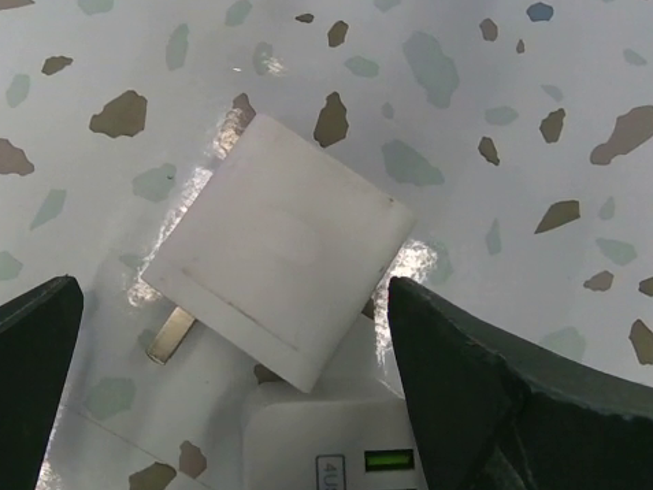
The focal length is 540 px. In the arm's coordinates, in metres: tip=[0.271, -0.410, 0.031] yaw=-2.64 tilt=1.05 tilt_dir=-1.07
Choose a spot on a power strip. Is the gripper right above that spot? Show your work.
Power strip: pixel (330, 455)
Going straight down, the gripper lands at: (232, 288)
Gap right in the image ≈ 0.025 m
Gap up in the image ≈ -0.040 m
Image right, in the arm's axes = (cos(yaw), sin(yaw)) = (cos(-2.64), sin(-2.64)) = (-0.877, -0.481)
Image up, in the arm's axes = (-sin(yaw), cos(yaw)) = (0.481, -0.877)
Move = gap right × image right + gap up × image up = 0.025 × (-0.877, -0.481) + (-0.040) × (0.481, -0.877) = (-0.041, 0.023) m
New position = tip + move = (0.271, -0.410) + (-0.041, 0.023) = (0.230, -0.387) m
Length of the move = √((-0.041)² + 0.023²) = 0.047 m
Lined up (within 0.02 m)? 0.047 ≥ 0.02, so no
